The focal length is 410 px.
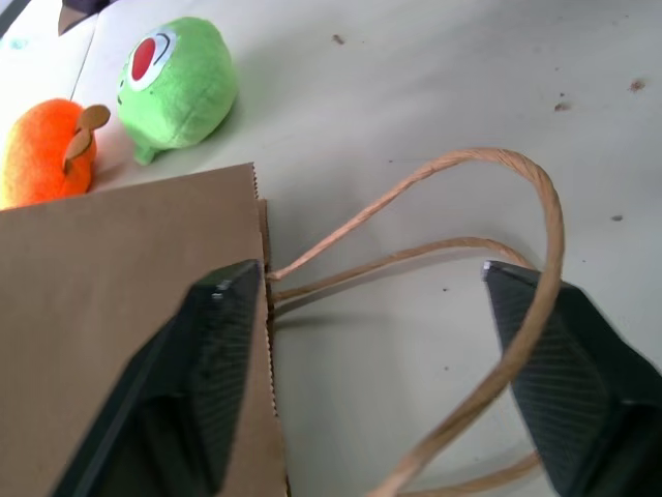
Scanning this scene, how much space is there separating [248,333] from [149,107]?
0.180 m

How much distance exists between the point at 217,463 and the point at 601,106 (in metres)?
0.177

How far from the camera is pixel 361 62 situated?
230 mm

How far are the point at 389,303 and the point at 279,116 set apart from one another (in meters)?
0.138

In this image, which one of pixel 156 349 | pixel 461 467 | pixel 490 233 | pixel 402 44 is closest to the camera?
pixel 156 349

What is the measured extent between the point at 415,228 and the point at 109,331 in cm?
11.7

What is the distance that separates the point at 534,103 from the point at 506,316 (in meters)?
0.119

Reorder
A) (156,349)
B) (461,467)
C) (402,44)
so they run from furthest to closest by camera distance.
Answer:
(402,44) > (461,467) > (156,349)

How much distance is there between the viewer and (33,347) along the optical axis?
14.4 cm

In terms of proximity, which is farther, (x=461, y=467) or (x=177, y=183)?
(x=177, y=183)

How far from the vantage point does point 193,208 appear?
0.550ft

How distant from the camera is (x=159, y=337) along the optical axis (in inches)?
2.74

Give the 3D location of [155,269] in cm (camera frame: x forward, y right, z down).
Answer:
(15.6, -6.8, 0.8)

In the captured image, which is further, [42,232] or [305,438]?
[42,232]

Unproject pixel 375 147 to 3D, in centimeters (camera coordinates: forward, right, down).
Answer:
(18.5, 2.0, -4.6)

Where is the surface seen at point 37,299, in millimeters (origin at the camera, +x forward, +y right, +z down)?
(154, -113, 19)

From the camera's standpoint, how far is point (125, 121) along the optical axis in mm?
232

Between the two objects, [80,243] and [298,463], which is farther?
[80,243]

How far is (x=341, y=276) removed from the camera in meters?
0.153

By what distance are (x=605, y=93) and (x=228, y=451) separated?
18.1 centimetres

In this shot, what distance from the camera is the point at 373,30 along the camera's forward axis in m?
0.245

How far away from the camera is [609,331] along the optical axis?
0.220 ft

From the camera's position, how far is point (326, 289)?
0.499 feet
